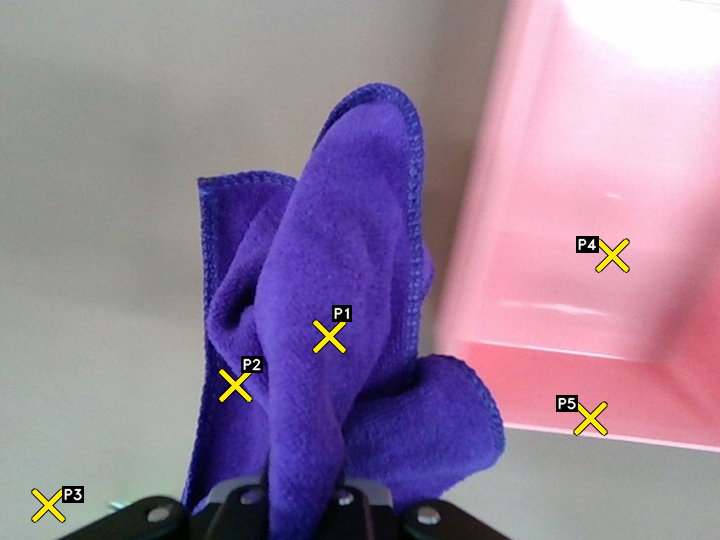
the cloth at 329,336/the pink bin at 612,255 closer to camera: the cloth
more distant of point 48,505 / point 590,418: point 48,505
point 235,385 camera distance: 17 cm
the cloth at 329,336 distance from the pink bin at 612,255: 38 cm
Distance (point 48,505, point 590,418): 59 cm
